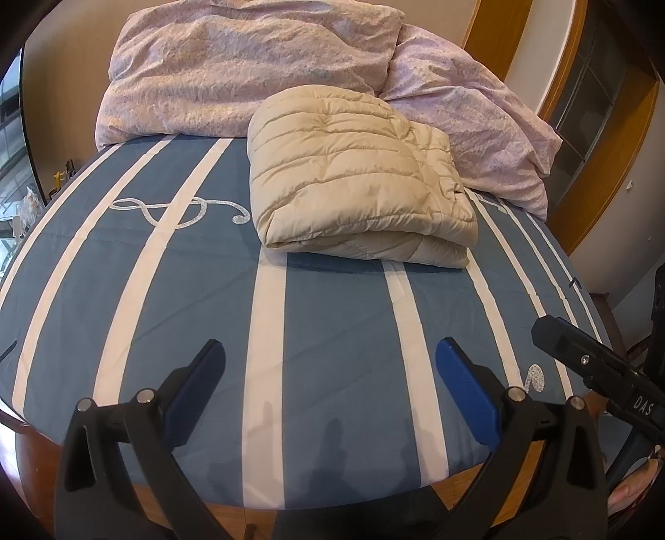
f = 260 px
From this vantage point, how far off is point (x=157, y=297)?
approximately 7.6 inches
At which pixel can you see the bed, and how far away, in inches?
(x=324, y=316), 8.8 inches
